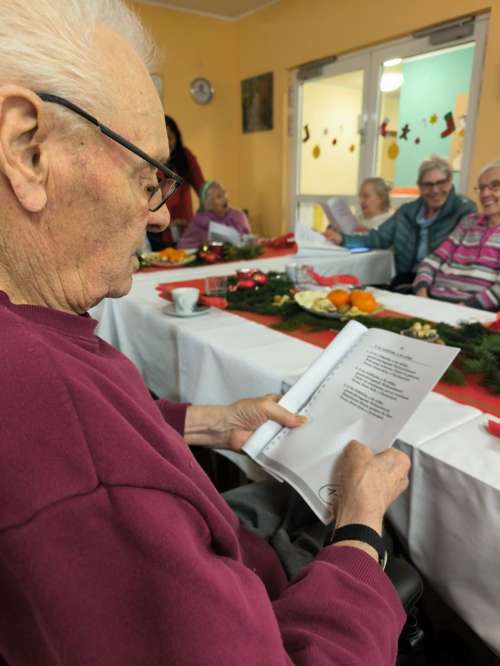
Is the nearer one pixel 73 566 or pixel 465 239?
pixel 73 566

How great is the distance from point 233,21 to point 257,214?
2.31 meters

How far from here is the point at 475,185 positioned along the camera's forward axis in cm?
352

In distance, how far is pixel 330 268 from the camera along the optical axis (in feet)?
8.15

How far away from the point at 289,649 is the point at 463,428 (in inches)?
20.0

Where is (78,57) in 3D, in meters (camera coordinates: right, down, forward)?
(-0.18, -0.28, 0.46)

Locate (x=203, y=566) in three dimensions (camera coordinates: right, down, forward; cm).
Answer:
(-4, 21, 39)

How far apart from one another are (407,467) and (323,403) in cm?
20

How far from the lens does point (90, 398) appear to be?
0.40 metres

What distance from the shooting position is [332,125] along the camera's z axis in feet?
16.0

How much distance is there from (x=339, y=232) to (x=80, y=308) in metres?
2.87

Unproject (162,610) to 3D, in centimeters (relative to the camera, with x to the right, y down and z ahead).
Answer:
(-7, 22, 36)

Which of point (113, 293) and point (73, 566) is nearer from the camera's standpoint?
point (73, 566)

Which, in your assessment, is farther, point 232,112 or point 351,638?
point 232,112

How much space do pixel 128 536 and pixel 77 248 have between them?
0.31 meters

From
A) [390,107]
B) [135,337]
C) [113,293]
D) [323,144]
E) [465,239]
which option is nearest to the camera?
[113,293]

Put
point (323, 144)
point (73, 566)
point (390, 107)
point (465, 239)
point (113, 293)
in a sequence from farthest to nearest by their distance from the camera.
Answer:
point (323, 144) > point (390, 107) > point (465, 239) > point (113, 293) > point (73, 566)

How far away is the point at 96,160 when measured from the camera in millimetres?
481

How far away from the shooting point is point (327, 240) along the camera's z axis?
2.99m

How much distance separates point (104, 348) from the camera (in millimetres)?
674

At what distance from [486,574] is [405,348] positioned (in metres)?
0.39

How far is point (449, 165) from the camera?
2770mm

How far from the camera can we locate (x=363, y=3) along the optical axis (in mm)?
3926
